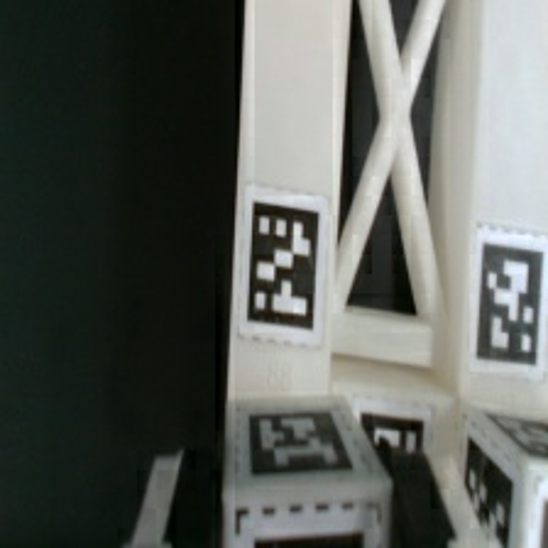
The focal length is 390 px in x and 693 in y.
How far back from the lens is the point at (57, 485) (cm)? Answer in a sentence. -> I'd say 21cm.
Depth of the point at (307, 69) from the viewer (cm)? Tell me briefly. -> Close to 11cm.
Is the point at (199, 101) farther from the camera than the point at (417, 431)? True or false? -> true
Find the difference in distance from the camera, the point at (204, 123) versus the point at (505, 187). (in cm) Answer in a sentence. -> The gap is 9cm.
